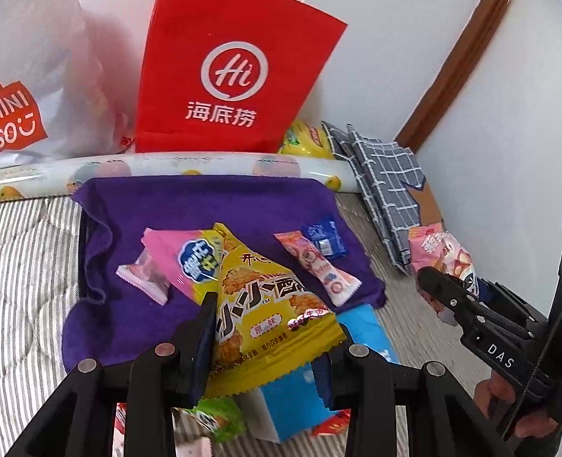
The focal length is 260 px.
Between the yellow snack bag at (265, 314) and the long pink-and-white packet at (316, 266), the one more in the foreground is the yellow snack bag.
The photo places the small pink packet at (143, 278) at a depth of 211 mm.
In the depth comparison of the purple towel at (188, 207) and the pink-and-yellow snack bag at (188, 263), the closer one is the pink-and-yellow snack bag.
